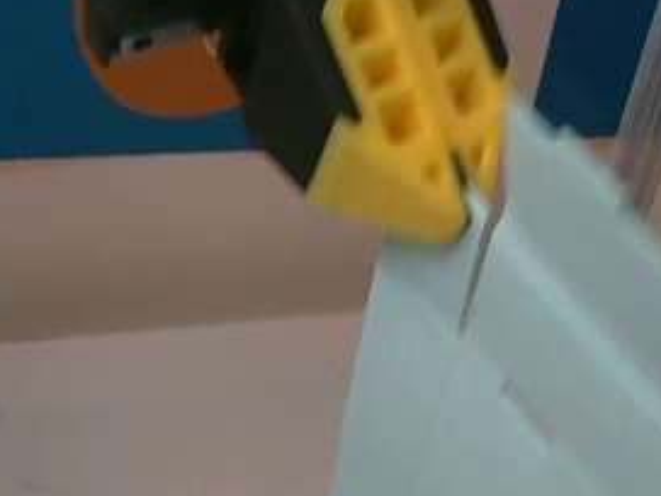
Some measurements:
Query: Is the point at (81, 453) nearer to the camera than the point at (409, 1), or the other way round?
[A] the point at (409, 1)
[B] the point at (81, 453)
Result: [A] the point at (409, 1)
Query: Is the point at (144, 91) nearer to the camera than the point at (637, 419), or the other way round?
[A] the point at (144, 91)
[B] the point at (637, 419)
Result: [B] the point at (637, 419)
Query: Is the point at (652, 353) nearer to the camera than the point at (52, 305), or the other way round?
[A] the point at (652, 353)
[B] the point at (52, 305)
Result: [A] the point at (652, 353)
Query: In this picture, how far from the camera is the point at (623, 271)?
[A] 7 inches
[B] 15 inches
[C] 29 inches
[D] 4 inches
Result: [A] 7 inches
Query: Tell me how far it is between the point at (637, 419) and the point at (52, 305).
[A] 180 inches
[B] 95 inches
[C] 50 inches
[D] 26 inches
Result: [D] 26 inches
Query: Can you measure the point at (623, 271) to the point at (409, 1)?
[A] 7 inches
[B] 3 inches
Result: [B] 3 inches
